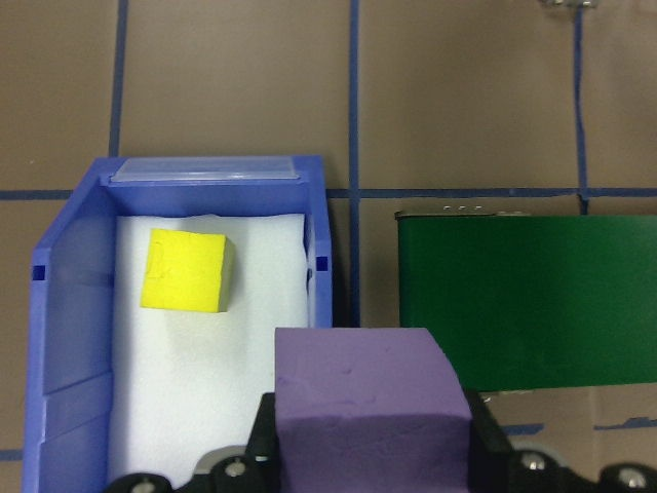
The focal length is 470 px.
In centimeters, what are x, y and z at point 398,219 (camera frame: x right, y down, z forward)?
(5.7, -2.4, 41.2)

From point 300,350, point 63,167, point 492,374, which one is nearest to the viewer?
point 300,350

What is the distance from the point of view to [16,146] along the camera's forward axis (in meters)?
0.456

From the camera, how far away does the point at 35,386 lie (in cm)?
30.7

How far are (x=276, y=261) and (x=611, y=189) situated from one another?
353 millimetres

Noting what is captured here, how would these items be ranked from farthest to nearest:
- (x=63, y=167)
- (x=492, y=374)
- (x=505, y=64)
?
(x=505, y=64), (x=63, y=167), (x=492, y=374)

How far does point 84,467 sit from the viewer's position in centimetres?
35.8

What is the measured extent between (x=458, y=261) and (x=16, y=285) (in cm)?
40.4

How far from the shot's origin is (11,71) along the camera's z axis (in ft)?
1.522

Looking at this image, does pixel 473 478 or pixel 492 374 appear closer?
pixel 473 478

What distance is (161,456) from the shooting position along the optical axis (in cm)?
39.8

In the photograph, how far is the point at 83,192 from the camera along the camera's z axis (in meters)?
0.371

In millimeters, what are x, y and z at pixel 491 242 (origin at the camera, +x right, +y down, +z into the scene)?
(135, -3, 404)

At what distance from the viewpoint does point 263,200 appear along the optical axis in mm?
419

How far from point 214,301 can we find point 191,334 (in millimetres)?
69

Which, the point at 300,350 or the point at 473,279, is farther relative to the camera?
the point at 473,279

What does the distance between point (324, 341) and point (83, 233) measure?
0.905 ft

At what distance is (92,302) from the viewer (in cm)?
37.7

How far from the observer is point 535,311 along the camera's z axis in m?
0.400

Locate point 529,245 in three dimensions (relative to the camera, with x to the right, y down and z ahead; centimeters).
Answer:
(16.8, -0.1, 40.6)

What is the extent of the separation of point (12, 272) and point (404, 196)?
1.250ft

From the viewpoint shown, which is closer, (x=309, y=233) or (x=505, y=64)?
(x=309, y=233)

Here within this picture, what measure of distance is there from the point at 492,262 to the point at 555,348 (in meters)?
0.089
